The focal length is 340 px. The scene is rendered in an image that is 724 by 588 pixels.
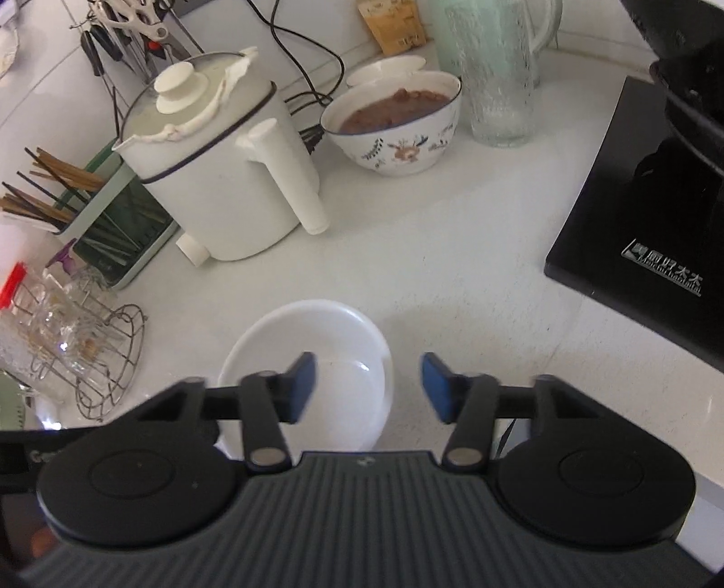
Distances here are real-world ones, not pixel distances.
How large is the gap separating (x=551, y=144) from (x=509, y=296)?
188 millimetres

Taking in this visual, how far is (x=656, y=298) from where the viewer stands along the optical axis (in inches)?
5.84

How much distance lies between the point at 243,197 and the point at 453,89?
225 mm

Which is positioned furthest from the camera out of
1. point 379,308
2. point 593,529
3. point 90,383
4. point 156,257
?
point 156,257

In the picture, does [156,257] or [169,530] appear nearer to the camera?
[169,530]

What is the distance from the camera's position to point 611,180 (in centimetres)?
21.0

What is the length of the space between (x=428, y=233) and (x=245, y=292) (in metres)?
0.17

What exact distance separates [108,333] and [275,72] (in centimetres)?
50.8

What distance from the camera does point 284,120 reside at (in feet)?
0.84

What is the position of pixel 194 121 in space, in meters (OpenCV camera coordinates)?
(-0.130, -0.123, 0.205)

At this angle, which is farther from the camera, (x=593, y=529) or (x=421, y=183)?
(x=421, y=183)

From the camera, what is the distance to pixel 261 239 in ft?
1.00

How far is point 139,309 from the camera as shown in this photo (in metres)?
0.34

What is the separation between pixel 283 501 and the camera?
0.146 feet

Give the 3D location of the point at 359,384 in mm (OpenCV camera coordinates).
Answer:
(-4, 54, 177)

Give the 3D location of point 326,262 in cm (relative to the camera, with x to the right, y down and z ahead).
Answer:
(-3.4, -1.9, 27.7)

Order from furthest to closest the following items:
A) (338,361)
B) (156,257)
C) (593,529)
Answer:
1. (156,257)
2. (338,361)
3. (593,529)

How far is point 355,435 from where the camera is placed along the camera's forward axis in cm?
16.3

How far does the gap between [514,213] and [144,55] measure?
0.47 m

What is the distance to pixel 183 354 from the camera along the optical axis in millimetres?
269

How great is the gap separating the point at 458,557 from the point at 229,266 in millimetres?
330

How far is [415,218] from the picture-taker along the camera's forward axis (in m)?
0.28
